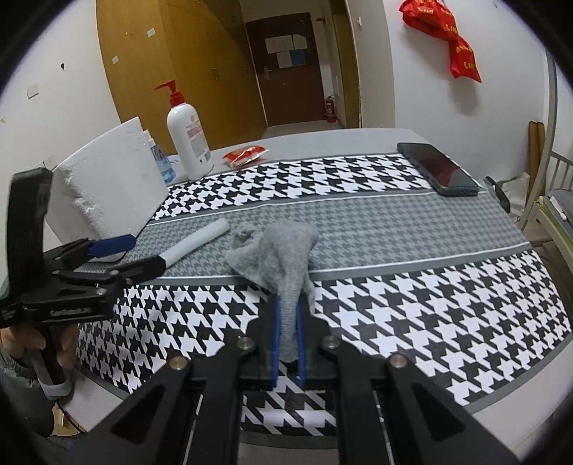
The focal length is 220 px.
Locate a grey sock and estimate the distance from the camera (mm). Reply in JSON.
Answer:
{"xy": [283, 250], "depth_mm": 126}

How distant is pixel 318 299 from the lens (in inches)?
6.34

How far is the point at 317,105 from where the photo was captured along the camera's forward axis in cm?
317.2

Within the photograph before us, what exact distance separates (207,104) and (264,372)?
188.4 cm

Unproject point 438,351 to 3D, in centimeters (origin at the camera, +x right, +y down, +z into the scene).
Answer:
(10.3, 7.3, 10.9)

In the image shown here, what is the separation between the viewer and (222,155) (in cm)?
45.0

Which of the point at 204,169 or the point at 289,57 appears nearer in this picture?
the point at 204,169

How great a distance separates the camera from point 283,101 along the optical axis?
316.6 cm

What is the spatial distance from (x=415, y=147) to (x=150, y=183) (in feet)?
1.496

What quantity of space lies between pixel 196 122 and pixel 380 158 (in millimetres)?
327

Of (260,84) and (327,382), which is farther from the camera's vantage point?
(260,84)

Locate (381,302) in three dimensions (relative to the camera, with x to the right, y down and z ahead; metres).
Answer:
(0.070, 0.044, 0.148)

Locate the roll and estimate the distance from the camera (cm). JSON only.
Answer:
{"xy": [201, 239], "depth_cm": 22.8}

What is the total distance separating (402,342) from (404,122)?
4.347 ft

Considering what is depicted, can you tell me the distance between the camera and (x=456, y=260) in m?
0.156

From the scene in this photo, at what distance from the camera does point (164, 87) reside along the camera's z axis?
39.09 inches

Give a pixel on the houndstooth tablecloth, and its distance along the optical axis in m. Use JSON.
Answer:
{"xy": [412, 286], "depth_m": 0.150}

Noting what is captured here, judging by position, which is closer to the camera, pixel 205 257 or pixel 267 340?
pixel 267 340

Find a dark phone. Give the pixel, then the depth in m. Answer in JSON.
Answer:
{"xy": [437, 168], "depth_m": 0.250}

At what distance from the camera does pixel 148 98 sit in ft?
3.371

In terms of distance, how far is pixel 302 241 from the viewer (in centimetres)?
12.4
